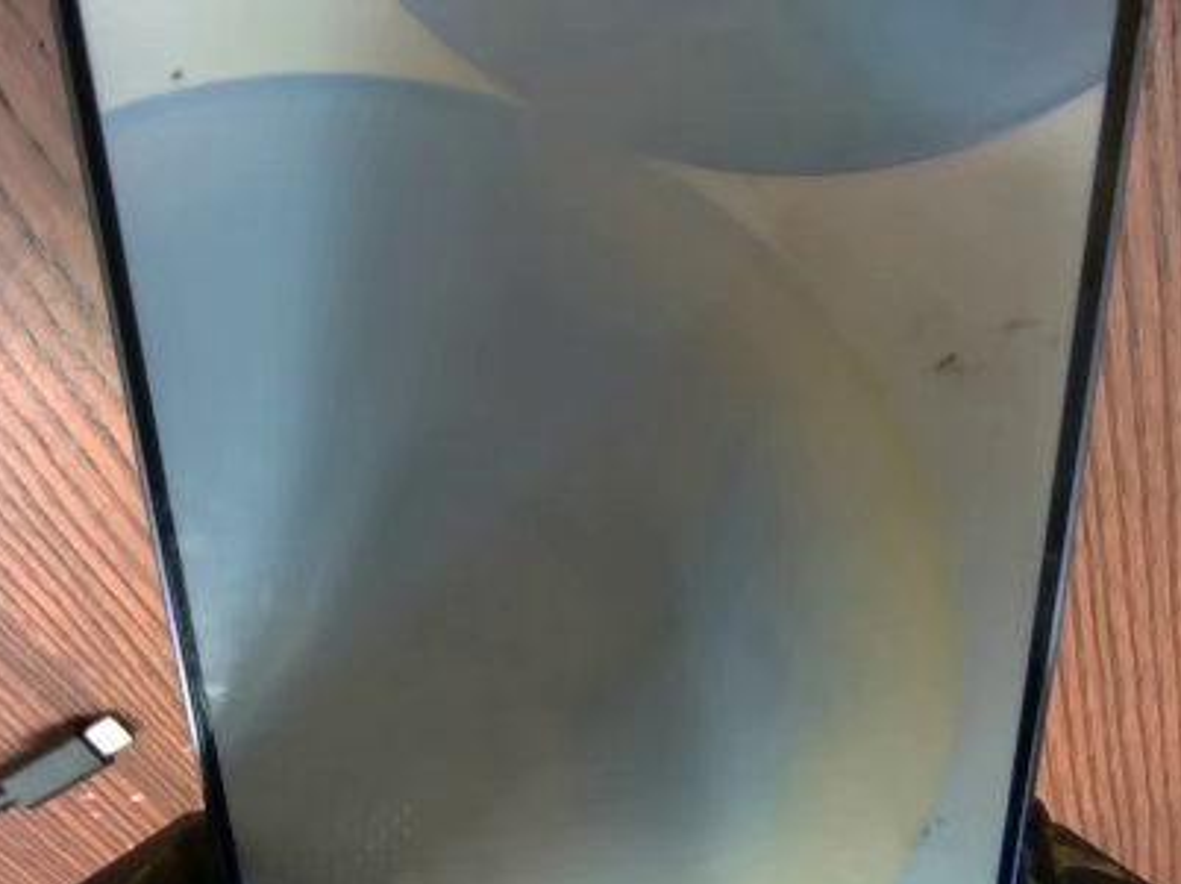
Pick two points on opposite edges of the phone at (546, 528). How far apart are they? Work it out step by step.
Physical size ≈ 7.1 cm
Edges: (154, 528), (1070, 528)
Apparent size = 1070 − 154 = 916 px
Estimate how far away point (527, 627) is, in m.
0.076
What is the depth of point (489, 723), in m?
0.079
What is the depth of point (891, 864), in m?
0.083
